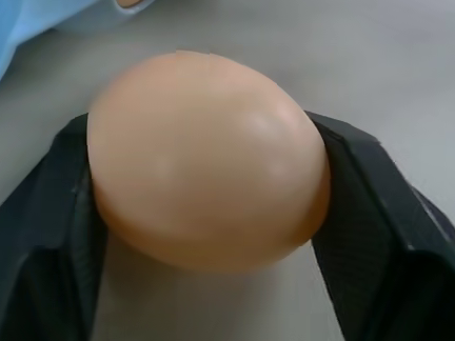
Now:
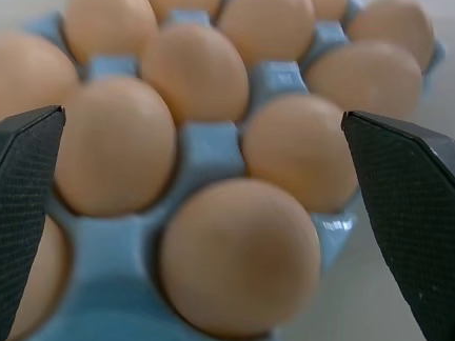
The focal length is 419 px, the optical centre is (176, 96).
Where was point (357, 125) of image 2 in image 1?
on the gripper
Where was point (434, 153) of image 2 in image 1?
on the gripper
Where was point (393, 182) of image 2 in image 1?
on the gripper
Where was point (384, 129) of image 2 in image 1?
on the gripper
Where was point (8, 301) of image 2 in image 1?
on the gripper
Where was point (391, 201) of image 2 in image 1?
on the gripper
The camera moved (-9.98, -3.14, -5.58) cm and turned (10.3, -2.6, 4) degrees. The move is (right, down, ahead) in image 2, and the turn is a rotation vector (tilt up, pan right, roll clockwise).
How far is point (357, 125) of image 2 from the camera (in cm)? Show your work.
Match in image 1: it moves with the camera, so can't triangulate
Depth: about 9.7 cm
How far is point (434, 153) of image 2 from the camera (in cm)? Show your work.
Match in image 1: it moves with the camera, so can't triangulate
Depth: about 7.1 cm
